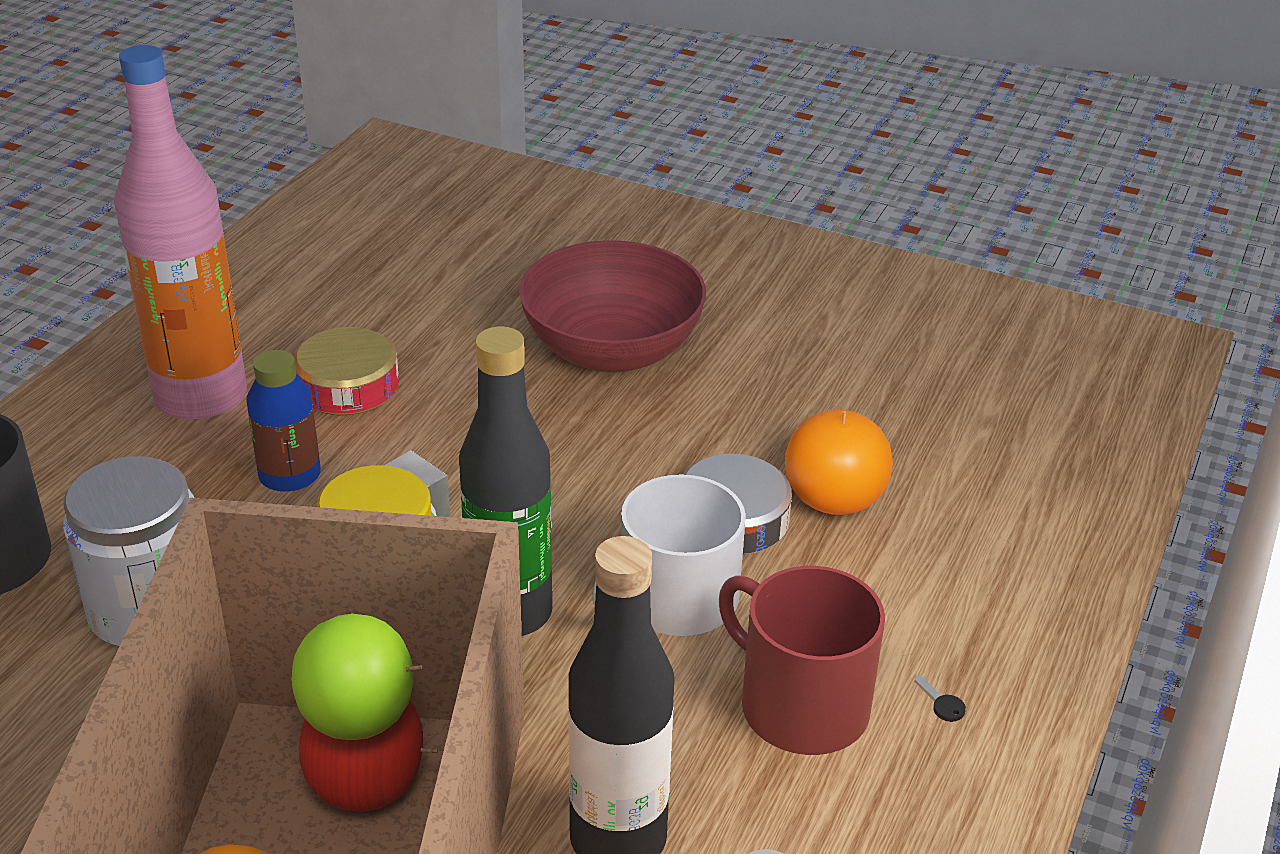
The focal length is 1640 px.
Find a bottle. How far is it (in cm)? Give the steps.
Pixel: (620, 713)
Endpoints: (569, 695), (673, 695)
Span in the image = 673 - 569 = 104 px
Actual span ~ 5.8 cm
Distance from the camera = focal length * actual span / span in the image = 1640 * 5.8 / 104 = 91.5 cm
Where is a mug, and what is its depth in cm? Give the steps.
Pixel: (686, 529)
Endpoints: (683, 475), (683, 635)
Span in the image = 635 - 475 = 160 px
Actual span ~ 11.4 cm
Distance from the camera = focal length * actual span / span in the image = 1640 * 11.4 / 160 = 116.8 cm
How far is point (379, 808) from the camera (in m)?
1.003
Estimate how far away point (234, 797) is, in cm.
102.6
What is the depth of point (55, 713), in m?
1.082
